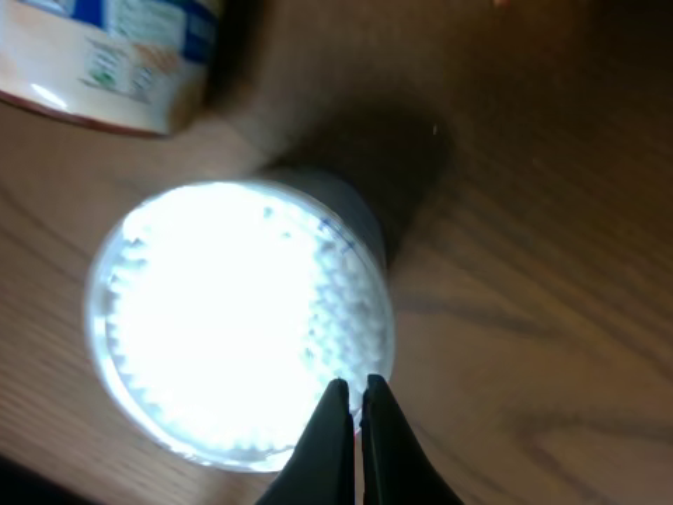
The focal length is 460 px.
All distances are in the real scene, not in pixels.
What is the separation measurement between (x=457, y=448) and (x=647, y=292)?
0.107 metres

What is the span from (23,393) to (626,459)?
0.289m

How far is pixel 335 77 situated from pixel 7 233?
16.1cm

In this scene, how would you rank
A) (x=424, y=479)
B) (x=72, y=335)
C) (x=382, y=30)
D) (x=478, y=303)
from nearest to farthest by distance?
(x=424, y=479)
(x=382, y=30)
(x=478, y=303)
(x=72, y=335)

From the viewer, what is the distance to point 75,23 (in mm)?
118

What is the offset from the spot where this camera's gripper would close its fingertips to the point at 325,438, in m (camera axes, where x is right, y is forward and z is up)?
(-0.004, -0.023, 0.005)

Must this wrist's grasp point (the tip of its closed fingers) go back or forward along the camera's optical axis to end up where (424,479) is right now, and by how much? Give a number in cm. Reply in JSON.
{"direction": "back", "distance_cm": 3.5}

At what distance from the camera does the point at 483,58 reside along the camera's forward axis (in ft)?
0.550

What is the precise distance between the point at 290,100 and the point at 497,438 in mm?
174

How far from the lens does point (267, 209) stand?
0.100m

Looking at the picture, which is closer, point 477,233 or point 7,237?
point 477,233

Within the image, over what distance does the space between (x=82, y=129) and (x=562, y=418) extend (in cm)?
24.3

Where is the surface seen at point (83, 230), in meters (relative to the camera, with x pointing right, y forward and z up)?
(-0.111, 0.202, 0.010)

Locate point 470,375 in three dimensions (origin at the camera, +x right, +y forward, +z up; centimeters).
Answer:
(6.0, 20.0, -5.4)

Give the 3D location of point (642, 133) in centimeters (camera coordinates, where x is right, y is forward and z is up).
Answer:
(11.7, 16.8, 4.5)

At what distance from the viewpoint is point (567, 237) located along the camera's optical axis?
0.594ft

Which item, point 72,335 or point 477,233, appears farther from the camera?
point 72,335

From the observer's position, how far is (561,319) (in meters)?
0.190

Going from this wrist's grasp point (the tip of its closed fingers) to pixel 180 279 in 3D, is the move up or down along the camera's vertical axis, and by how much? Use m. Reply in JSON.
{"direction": "up", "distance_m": 0.028}

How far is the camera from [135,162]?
19.2cm

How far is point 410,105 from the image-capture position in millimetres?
175

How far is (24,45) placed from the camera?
11.9 centimetres

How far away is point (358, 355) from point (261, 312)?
2.5 centimetres

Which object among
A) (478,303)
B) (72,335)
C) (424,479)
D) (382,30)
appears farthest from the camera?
(72,335)

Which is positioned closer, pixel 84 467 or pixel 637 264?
pixel 637 264

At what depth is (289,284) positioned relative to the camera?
0.104m

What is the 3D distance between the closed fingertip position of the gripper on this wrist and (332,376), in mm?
15
